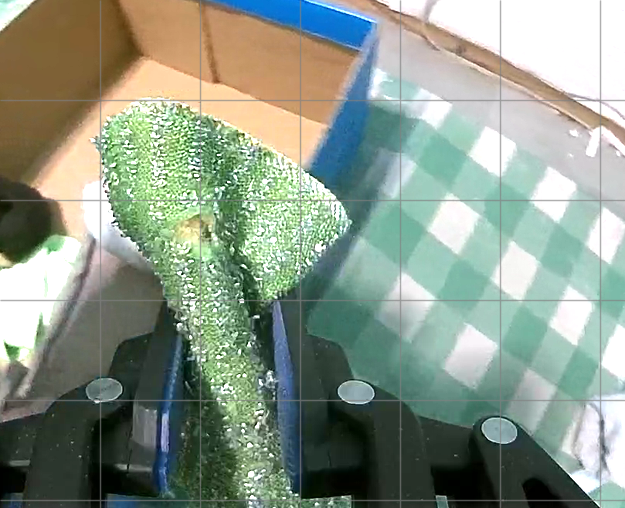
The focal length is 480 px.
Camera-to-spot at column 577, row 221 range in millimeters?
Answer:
336
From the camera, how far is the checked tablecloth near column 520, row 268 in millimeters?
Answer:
328
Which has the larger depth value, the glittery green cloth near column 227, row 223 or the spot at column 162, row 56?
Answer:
spot at column 162, row 56
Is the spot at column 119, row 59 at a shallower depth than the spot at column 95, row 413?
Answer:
No
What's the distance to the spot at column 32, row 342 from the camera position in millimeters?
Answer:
266
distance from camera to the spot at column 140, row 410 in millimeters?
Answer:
75
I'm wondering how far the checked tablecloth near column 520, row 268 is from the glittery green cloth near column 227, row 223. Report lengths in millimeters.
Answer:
275
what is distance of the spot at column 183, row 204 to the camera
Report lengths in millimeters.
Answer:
110
